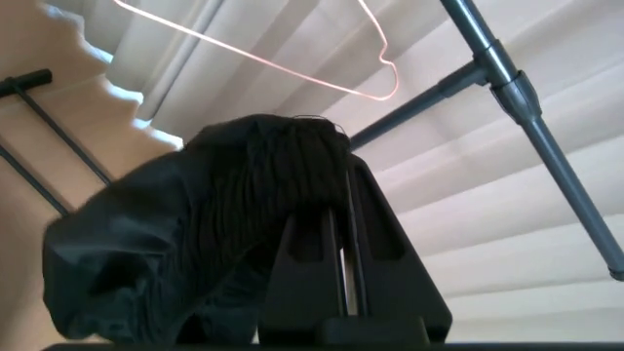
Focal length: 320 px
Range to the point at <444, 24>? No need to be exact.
648 millimetres
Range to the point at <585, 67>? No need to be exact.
578 millimetres
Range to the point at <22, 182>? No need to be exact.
954 millimetres
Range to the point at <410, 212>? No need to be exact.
1010 millimetres
